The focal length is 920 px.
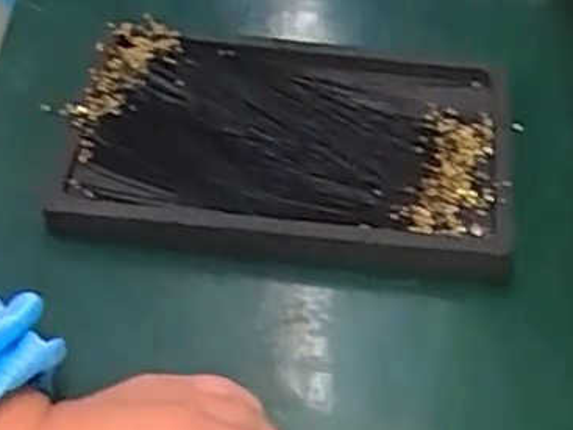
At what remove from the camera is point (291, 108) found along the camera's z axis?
1.761 feet

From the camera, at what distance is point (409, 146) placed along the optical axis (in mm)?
513

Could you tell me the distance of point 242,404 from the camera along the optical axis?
38.7 centimetres

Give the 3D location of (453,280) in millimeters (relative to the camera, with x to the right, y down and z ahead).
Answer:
(87, 34, 475)

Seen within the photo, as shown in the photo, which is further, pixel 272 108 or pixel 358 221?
pixel 272 108

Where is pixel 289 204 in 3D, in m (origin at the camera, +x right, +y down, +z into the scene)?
(0.002, -0.006, 0.491)

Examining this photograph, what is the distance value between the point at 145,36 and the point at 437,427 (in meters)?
0.293

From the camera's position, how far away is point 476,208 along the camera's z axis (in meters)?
0.492

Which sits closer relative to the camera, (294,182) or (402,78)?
(294,182)

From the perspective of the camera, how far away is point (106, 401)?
1.246 feet

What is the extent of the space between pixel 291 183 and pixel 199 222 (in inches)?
2.19

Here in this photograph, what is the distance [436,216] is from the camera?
0.486 metres

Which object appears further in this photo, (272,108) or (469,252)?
(272,108)

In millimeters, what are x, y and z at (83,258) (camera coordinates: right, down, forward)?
(-105, 23, 483)

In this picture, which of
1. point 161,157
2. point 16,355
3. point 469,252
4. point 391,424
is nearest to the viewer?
point 16,355

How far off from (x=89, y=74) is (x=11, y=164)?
7.4 cm

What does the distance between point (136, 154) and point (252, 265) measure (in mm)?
96

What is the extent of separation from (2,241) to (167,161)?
97mm

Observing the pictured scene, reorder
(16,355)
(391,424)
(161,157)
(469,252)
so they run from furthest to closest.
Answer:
(161,157) → (469,252) → (391,424) → (16,355)

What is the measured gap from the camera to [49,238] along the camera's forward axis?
1.596 feet

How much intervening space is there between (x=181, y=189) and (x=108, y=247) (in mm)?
51

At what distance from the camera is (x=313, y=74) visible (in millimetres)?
560

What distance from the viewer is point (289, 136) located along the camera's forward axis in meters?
0.526
